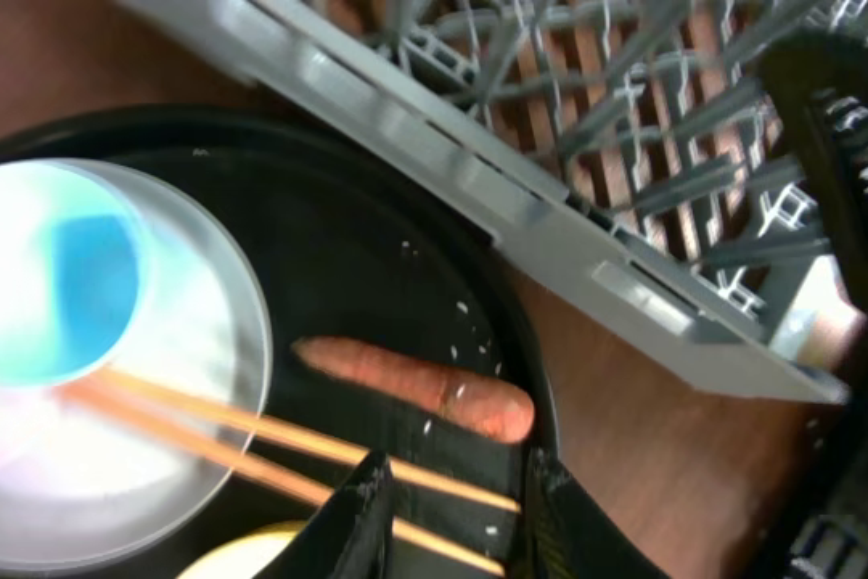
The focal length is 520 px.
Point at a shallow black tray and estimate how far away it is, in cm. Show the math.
Pixel: (319, 209)
Opposite edges: (92, 114), (551, 451)
Size in the image = √((551 − 92)² + (451 − 114)²) = 569 px
Actual size ≈ 28.0 cm
Distance = focal length × actual size / size in the image = 520 × 28.0 / 569 = 25.6 cm
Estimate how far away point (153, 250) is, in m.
0.26
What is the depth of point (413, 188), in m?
0.27
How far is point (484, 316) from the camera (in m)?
0.29
